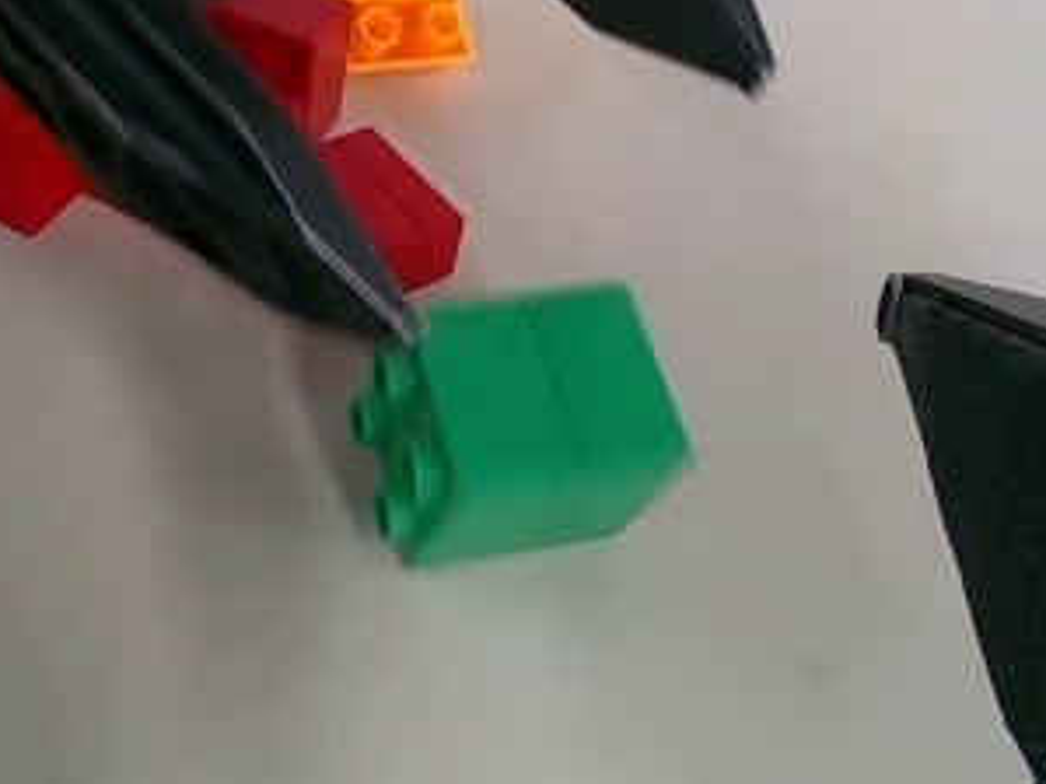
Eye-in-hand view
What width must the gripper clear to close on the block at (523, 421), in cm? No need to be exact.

5 cm

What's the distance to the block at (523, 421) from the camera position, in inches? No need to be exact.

8 in

